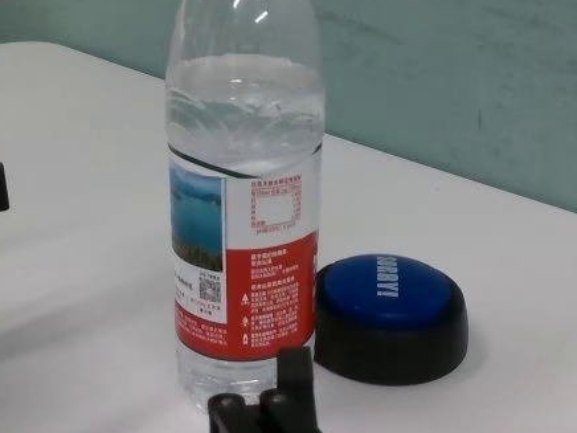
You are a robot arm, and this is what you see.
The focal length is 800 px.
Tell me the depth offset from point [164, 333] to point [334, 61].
Approximately 10.8 inches

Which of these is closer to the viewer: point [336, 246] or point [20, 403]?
Point [20, 403]

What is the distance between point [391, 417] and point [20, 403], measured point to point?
Approximately 6.7 inches

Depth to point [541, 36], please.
Approximately 22.1 inches

